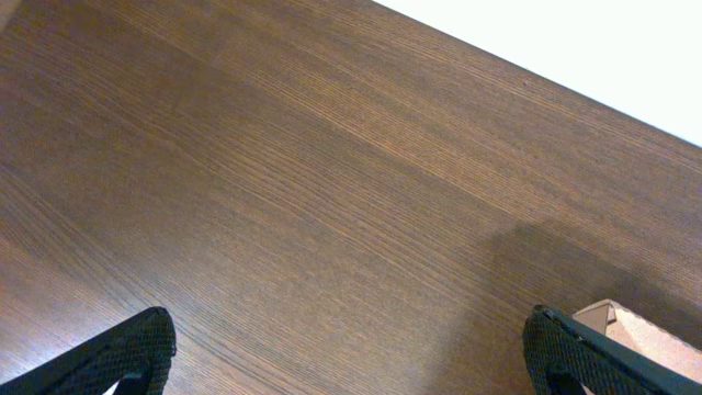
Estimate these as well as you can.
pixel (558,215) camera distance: 363 millimetres
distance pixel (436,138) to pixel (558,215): 148 millimetres
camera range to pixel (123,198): 390 millimetres
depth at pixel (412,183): 375 millimetres
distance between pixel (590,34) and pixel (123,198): 530 millimetres
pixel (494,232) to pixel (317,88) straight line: 243 millimetres
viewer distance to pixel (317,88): 394 millimetres
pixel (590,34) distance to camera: 367 millimetres
